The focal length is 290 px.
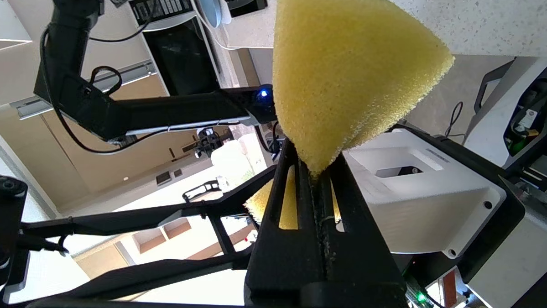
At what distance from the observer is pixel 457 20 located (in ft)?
1.030

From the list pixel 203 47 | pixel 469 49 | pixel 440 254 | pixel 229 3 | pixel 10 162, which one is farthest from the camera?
pixel 10 162

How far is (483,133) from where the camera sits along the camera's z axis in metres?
1.019

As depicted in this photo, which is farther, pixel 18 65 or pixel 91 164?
pixel 91 164

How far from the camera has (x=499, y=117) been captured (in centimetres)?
95.2

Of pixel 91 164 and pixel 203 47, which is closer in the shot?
pixel 203 47

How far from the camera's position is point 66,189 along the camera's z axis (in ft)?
13.134

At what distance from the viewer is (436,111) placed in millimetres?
1492

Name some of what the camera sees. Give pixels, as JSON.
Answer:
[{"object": "sponge", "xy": [348, 66]}]

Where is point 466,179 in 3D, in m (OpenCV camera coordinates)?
(0.258, 0.034, 0.377)

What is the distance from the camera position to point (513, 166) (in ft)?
2.748

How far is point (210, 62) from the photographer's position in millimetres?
1592

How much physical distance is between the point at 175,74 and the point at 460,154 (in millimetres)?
1407

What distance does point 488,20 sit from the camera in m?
0.284

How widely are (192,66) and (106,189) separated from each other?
345.6 centimetres

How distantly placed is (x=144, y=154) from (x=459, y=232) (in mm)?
4492

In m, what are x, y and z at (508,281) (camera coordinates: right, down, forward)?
(0.302, 0.164, 0.358)

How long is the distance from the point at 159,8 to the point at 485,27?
4.527 ft
